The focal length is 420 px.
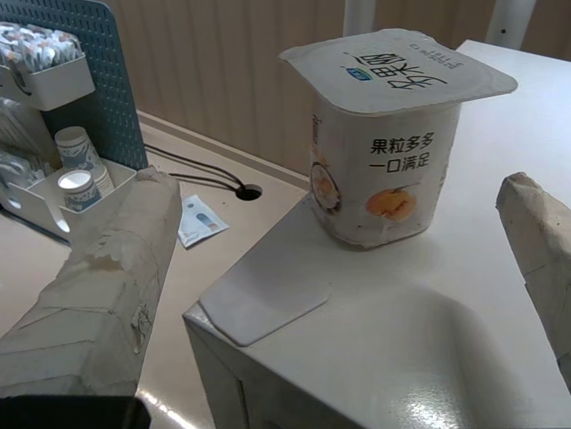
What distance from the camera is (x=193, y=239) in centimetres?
83.0

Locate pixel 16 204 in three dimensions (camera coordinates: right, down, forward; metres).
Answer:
(-0.538, -0.020, 0.868)

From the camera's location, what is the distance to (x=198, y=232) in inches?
33.15

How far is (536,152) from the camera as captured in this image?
0.707 feet

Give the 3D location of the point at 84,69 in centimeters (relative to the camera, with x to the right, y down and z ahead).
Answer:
(-33.8, -24.3, 72.5)

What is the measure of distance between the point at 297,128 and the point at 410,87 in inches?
30.40

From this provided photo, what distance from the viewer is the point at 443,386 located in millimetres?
122

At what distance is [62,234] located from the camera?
2.710 ft

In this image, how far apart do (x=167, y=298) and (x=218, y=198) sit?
11.10 inches

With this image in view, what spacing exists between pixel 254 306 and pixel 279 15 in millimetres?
730

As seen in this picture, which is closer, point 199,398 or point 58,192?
point 199,398

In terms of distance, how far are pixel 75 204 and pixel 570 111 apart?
0.743m

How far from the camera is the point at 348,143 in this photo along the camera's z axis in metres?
0.136

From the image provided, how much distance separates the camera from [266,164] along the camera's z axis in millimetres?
991

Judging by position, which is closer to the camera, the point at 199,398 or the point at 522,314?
the point at 522,314

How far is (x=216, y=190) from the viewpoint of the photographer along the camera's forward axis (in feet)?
3.133

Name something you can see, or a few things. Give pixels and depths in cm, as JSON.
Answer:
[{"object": "foil-lidded yogurt tub", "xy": [387, 143], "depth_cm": 13.2}]

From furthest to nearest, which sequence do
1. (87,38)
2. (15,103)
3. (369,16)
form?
(15,103)
(87,38)
(369,16)
